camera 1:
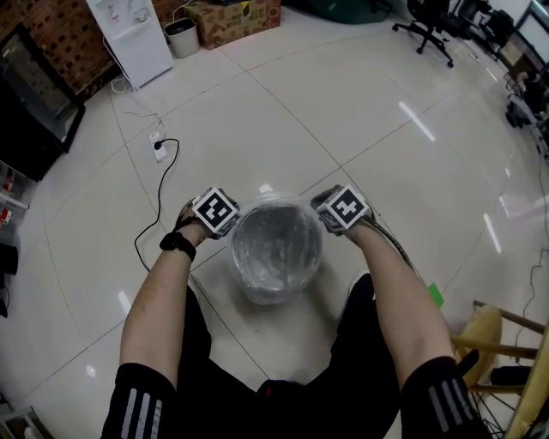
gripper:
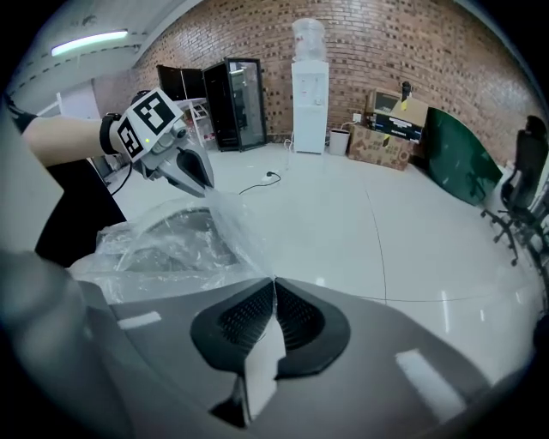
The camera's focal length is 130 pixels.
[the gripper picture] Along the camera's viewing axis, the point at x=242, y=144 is 147.3 centimeters out.
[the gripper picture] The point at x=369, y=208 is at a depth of 61.4 centimeters.
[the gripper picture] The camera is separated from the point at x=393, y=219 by 54.5 centimeters.
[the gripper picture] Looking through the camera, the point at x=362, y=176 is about 87.1 centimeters away.
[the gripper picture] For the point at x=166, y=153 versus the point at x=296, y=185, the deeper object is the point at x=296, y=185.
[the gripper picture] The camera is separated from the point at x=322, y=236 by 52.3 centimeters.
